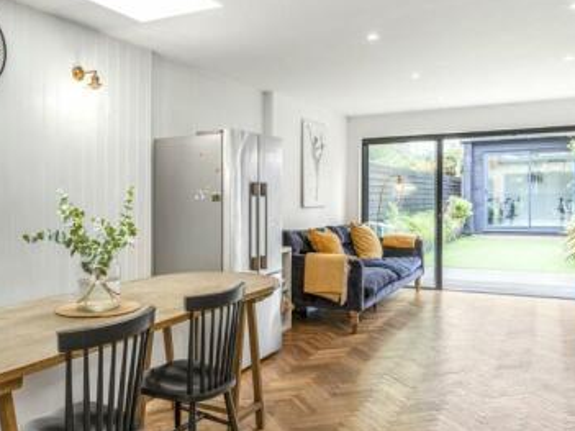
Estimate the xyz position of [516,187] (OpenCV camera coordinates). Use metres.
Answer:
(3.00, -0.38, 7.30)

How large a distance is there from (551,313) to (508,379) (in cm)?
243

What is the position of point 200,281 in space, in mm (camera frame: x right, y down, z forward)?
(-519, 384, 3104)

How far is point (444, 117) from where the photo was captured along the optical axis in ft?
23.7

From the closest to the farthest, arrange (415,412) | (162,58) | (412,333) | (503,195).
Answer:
(415,412) → (162,58) → (412,333) → (503,195)

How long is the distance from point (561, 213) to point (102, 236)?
20.8 feet

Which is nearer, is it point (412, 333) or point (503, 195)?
point (412, 333)

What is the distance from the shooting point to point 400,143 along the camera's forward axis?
25.0 feet

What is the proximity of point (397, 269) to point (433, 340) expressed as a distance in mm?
1430

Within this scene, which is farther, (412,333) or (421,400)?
(412,333)

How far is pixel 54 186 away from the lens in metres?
3.11

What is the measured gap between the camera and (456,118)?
7.18 meters

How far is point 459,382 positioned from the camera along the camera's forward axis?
3.88 m

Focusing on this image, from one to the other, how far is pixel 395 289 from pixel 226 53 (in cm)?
343

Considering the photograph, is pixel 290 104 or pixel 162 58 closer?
pixel 162 58

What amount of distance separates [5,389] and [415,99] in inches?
223

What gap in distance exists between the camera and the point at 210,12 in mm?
3190

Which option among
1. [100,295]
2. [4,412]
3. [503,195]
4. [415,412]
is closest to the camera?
[4,412]

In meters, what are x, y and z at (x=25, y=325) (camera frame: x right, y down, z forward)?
(-1.07, 0.44, 2.08)

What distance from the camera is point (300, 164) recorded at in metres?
6.36

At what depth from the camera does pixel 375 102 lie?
6.62 m

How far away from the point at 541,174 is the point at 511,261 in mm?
1211

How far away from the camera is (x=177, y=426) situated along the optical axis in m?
2.67
